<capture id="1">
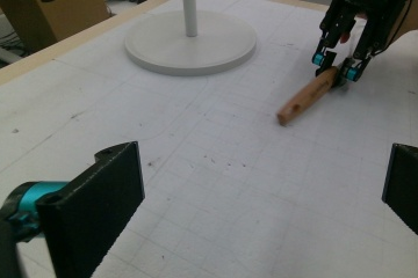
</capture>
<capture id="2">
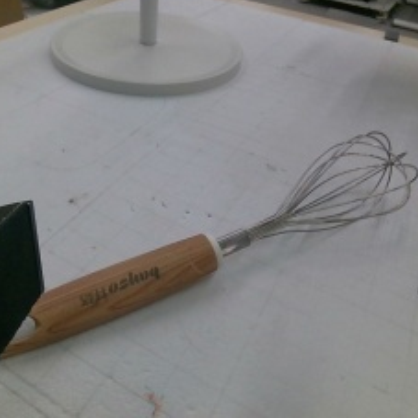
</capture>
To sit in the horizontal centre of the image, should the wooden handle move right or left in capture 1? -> Left
